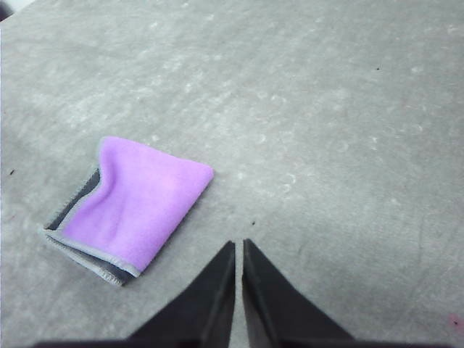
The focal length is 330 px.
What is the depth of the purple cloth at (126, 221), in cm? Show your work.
Physical span ≈ 11.5 cm
Edge pixels: (108, 261), (160, 151)
Apparent span = sqrt((160 - 108)^2 + (261 - 151)^2) = 122 px
Depth = focal length * physical span / apparent span = 330 * 11.5 / 122 = 31.1 cm
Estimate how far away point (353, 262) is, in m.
0.25
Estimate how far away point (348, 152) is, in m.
0.32
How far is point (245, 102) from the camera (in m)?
0.40
